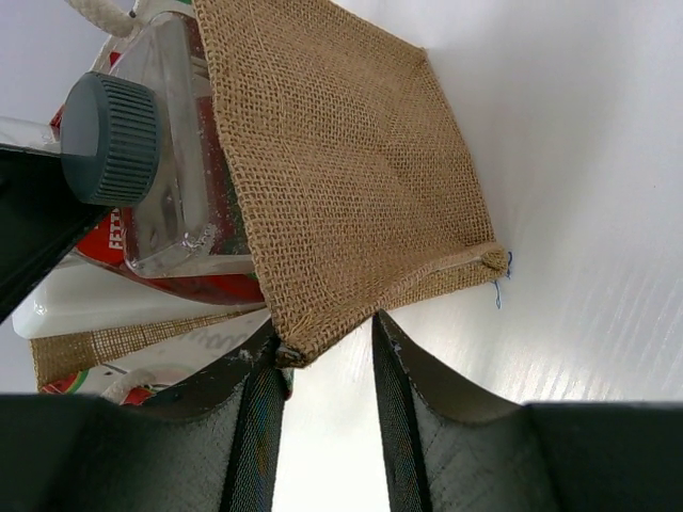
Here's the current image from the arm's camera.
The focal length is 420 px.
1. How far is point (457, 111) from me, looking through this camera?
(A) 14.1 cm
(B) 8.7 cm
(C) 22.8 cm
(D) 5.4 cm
C
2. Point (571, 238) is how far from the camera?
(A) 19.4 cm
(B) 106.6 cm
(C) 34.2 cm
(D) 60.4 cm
A
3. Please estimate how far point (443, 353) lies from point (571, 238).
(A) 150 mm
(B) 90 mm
B
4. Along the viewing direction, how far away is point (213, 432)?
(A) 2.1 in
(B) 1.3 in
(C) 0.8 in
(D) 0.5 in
A
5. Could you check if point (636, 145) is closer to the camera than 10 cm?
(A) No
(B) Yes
A
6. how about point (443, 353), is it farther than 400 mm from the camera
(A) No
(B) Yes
A
